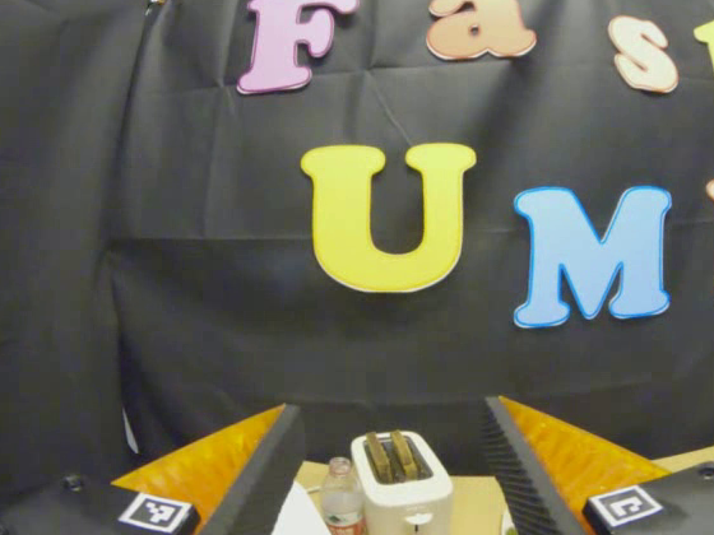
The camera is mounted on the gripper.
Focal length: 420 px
1. what's the gap in depth from the spot at pixel (x=513, y=152) to the spot at pixel (x=204, y=368)
Answer in cm. Return JSON.
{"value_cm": 11.0}
2. What depth does the camera see the spot at pixel (x=209, y=261) at? Answer in cm. Return JSON.
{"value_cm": 73.8}
3. Camera-to-spot at pixel (x=296, y=303) range? Answer in cm. Return JSON.
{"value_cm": 71.5}
4. Find the distance between the spot at pixel (x=296, y=326) and the camera. Answer in cm. Return JSON.
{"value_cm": 71.8}
5. Could you estimate how far the spot at pixel (x=69, y=343) is from the camera? Answer in cm. Return JSON.
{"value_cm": 70.8}
6. Report the depth value at the spot at pixel (x=403, y=249). Answer in cm. Return JSON.
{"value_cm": 68.8}
7. For the log: distance between the spot at pixel (x=204, y=368) and the spot at pixel (x=296, y=326)? Answer in cm. Return JSON.
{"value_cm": 22.5}
8. Tell me the distance between the spot at pixel (x=296, y=303) and the spot at pixel (x=403, y=249). Answer in cm. Return JSON.
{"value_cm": 21.8}
